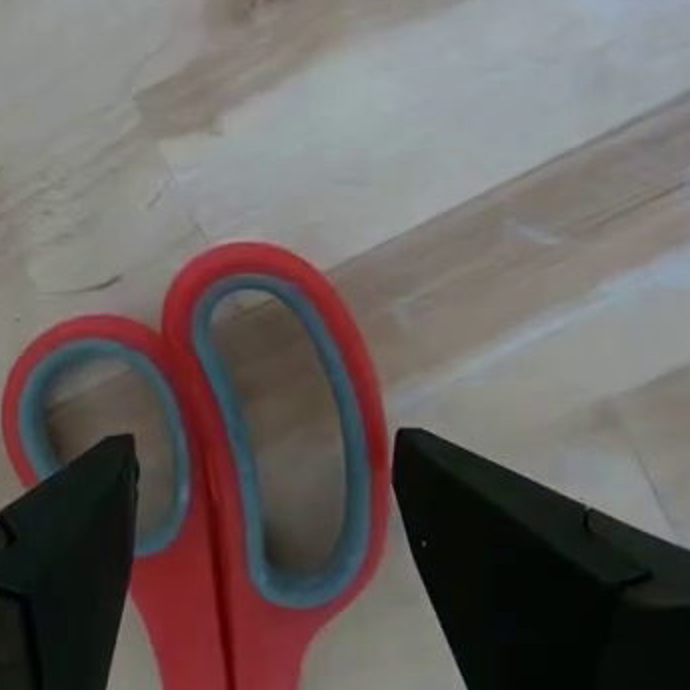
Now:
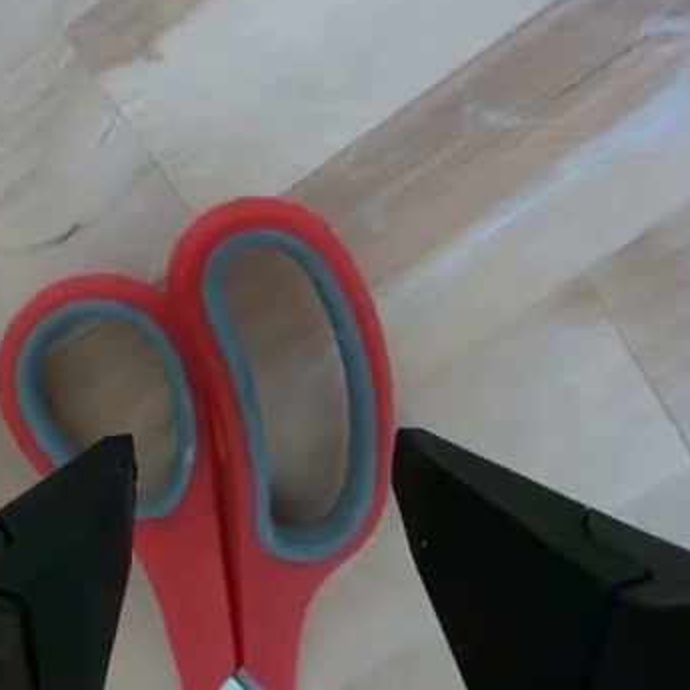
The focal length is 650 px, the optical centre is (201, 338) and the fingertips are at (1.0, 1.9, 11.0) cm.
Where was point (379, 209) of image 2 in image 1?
[411, 306]
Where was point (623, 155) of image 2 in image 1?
[663, 287]
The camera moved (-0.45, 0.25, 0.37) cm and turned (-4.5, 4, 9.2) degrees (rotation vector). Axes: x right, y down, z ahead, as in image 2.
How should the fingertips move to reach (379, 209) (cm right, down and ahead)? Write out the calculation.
Same point in image 1: (411, 306)
Lens distortion: small
Corrected for the turn = (411, 306) rotated by (4.5, -4, -9.2) degrees = (352, 227)
Parallax in x = 352 − 379 = -27 px
Pixels from centre = 352 − 201 = 151 px
Depth = (focal length × move right − pixels from centre × move ahead) ÷ parallax = (650 × (-0.45) − 151 × 0.37) ÷ (-27) = (-292.5 − 55.87) ÷ (-27) = -348.37 ÷ (-27) = 12.9 cm
Right of the camera = (x − centre x) × depth ÷ focal length = (379 − 201) × 12.9 ÷ 650 = 3.5 cm
Down from the camera = (y − centre y) × depth ÷ focal length = (209 − 338) × 12.9 ÷ 650 = -2.6 cm
Offset = (right, down, depth) − fingertips = (3.5, -2.6, 12.9) − (1.0, 1.9, 11.0) = (2.5, -4.5, 1.9) cm
Between the fingers? no
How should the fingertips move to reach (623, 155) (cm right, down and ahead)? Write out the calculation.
Same point in image 1: (663, 287)
Lens distortion: small
Corrected for the turn = (663, 287) rotated by (4.5, -4, -9.2) degrees = (586, 171)
Parallax in x = 586 − 623 = -37 px
Pixels from centre = 586 − 201 = 385 px
Depth = (focal length × move right − pixels from centre × move ahead) ÷ parallax = (650 × (-0.45) − 385 × 0.37) ÷ (-37) = (-292.5 − 142.45) ÷ (-37) = -434.95 ÷ (-37) = 11.8 cm
Right of the camera = (x − centre x) × depth ÷ focal length = (623 − 201) × 11.8 ÷ 650 = 7.7 cm
Down from the camera = (y − centre y) × depth ÷ focal length = (155 − 338) × 11.8 ÷ 650 = -3.3 cm
Offset = (right, down, depth) − fingertips = (7.7, -3.3, 11.8) − (1.0, 1.9, 11.0) = (6.7, -5.2, 0.8) cm
Between the fingers? no
